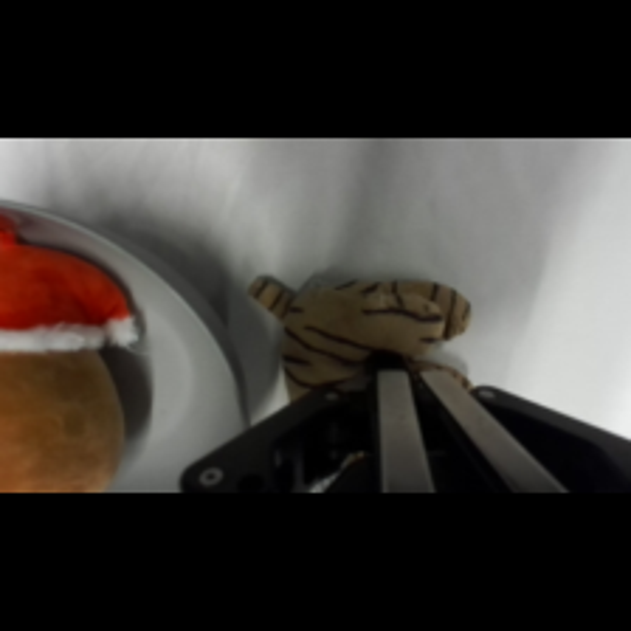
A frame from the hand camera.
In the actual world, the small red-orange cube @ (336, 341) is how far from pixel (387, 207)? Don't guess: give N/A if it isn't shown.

N/A

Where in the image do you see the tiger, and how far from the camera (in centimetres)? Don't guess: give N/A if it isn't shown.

(359, 330), 14.8 cm

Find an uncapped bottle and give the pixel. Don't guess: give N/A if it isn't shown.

N/A

